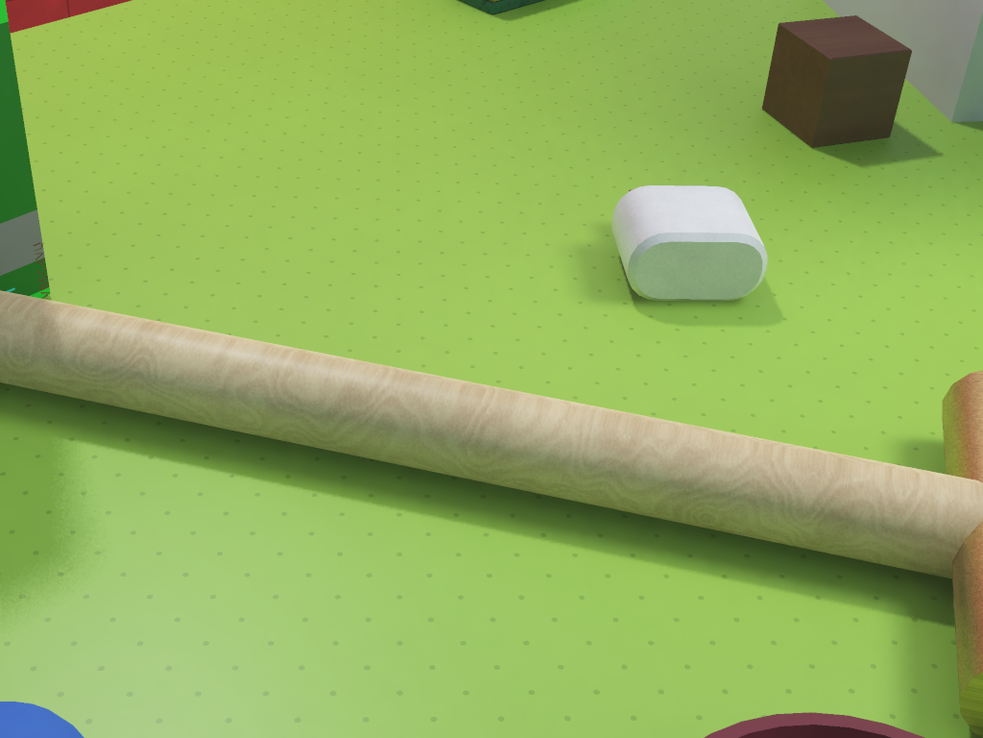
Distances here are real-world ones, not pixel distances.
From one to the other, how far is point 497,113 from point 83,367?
240mm

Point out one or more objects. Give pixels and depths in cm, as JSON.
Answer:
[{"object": "plug", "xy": [688, 243], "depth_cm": 41.6}]

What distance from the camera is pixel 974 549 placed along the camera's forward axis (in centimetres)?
31.0

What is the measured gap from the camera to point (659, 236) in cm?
41.5

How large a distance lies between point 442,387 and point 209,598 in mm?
78

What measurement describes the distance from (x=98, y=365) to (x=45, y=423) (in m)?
0.025

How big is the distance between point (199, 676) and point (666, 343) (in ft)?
0.603

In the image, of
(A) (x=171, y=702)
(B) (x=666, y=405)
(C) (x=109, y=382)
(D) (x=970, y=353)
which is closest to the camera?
(A) (x=171, y=702)

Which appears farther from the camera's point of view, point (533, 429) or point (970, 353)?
point (970, 353)

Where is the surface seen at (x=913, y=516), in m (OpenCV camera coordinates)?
(0.101, 0.035, 0.318)

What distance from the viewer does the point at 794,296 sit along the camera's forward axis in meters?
0.437

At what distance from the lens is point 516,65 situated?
580mm

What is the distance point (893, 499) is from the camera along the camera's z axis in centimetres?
31.9

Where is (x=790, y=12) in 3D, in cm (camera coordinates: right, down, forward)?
(14.8, -17.6, 65.5)

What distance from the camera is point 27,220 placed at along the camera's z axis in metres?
0.391

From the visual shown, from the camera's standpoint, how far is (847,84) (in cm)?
51.8

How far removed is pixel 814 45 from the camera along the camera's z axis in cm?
51.8
